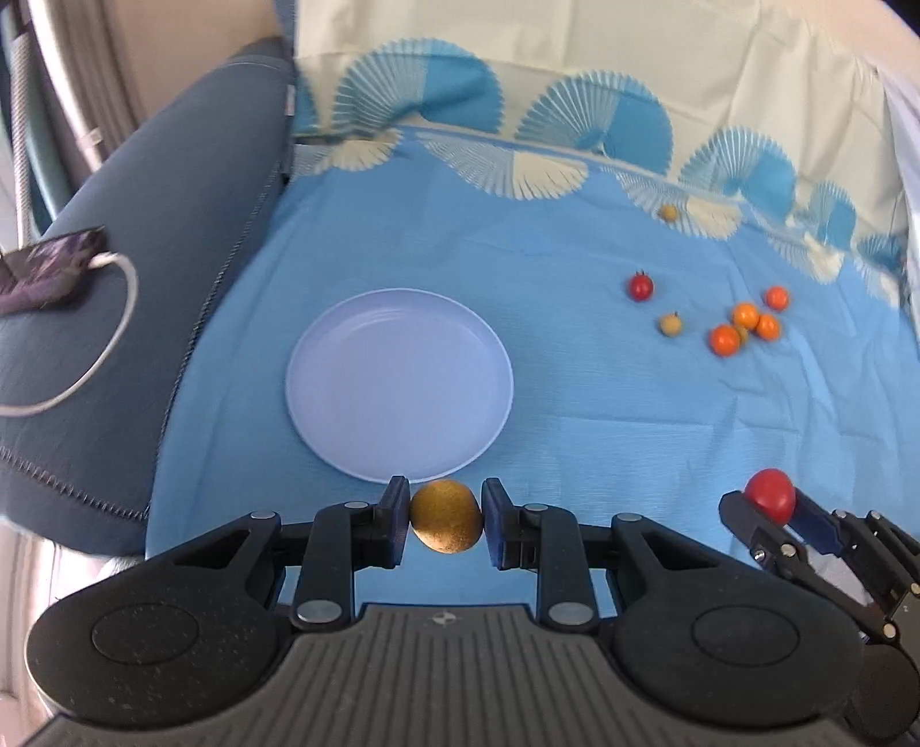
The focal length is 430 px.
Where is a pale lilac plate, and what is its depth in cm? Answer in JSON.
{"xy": [399, 381], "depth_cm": 36.7}
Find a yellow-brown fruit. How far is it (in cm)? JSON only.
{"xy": [445, 515], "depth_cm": 12.5}
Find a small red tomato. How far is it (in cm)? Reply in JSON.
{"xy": [640, 285], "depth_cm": 44.1}
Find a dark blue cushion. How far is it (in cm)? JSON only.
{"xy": [144, 287], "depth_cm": 26.6}
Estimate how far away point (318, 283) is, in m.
0.414
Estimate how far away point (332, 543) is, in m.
0.081
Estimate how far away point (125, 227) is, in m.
0.259
